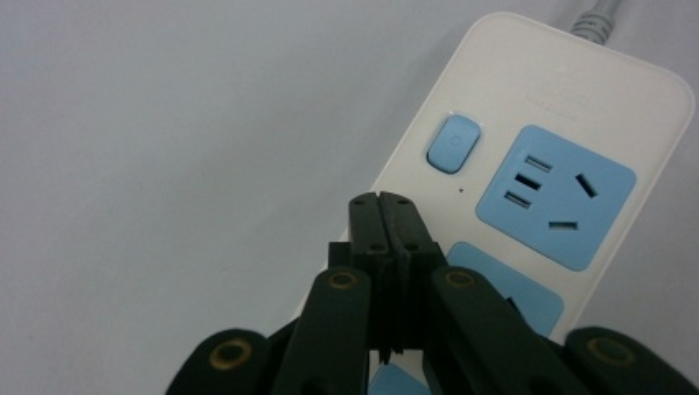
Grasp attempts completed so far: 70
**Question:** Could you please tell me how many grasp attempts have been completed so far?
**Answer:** 70 grasp attempts

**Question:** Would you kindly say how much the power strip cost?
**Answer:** I can't tell from the photo

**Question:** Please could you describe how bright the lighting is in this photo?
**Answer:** Rather dim and soft

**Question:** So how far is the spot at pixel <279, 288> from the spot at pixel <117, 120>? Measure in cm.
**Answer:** 12.4

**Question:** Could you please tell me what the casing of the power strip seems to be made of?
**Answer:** Hard plastic

